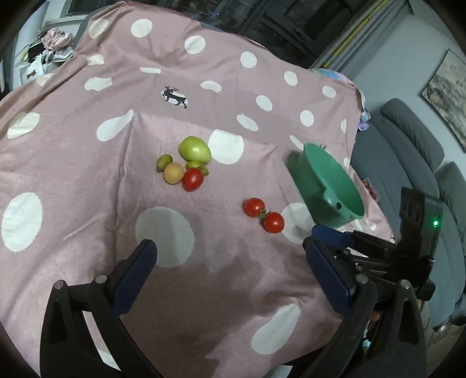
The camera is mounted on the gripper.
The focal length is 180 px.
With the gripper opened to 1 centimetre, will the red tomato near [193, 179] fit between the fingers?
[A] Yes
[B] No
[B]
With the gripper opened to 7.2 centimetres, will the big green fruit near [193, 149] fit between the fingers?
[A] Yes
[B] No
[A]
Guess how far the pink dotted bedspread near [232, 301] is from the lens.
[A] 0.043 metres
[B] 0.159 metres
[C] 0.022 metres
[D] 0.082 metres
[B]
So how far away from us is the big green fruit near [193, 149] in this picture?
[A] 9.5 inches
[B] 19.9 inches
[A]
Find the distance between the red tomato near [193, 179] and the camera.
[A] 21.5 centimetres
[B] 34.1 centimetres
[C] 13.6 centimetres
[A]
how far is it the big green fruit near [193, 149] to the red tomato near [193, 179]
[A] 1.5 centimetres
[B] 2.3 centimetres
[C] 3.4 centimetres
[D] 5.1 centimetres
[D]
